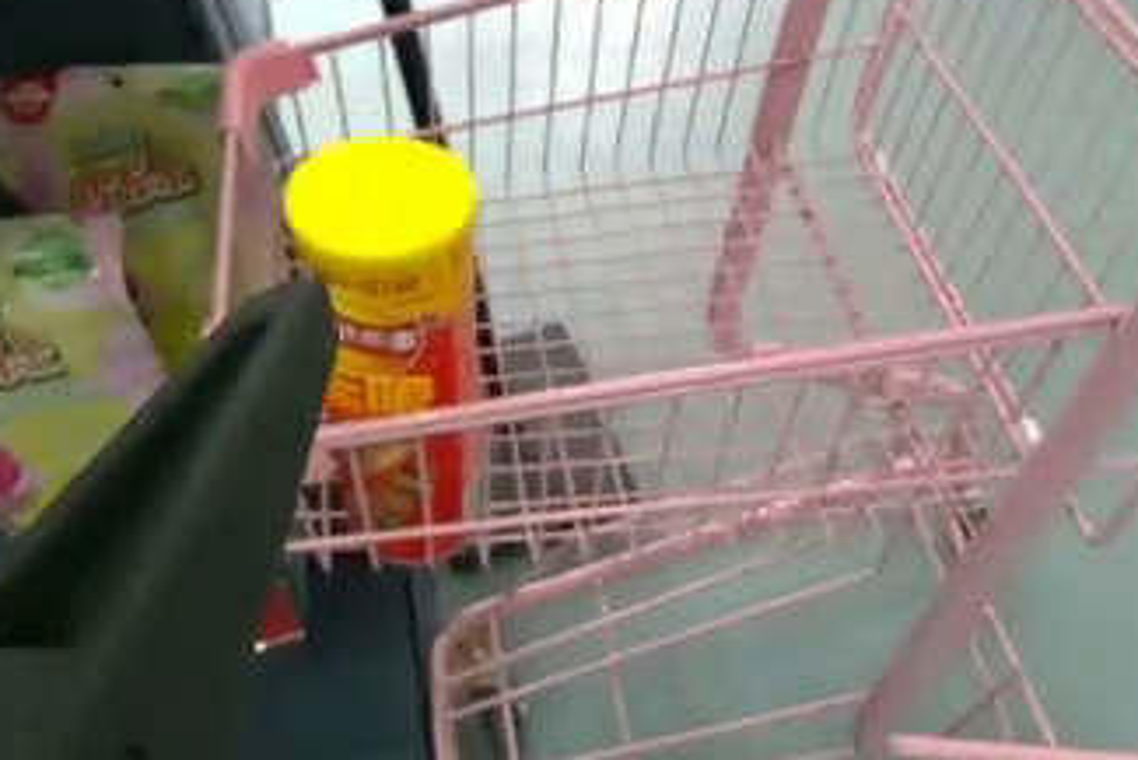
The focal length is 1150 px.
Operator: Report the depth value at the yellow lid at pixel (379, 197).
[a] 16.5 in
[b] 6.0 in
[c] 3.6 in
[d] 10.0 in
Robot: a
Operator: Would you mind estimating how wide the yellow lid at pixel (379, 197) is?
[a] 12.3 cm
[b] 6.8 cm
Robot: b
